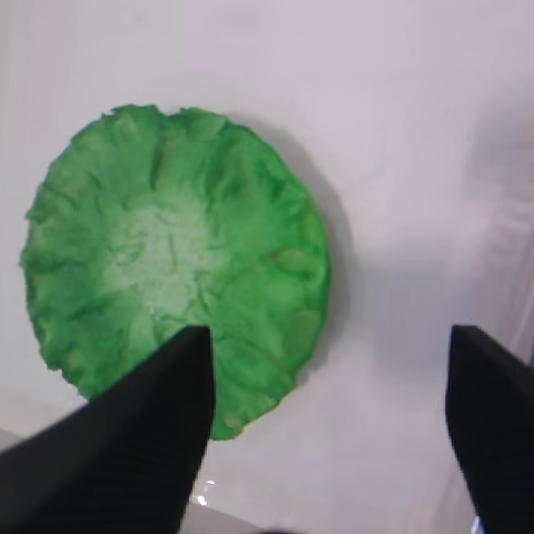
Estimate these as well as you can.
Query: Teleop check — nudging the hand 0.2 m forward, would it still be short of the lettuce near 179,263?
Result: no
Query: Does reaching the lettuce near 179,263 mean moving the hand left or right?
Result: left
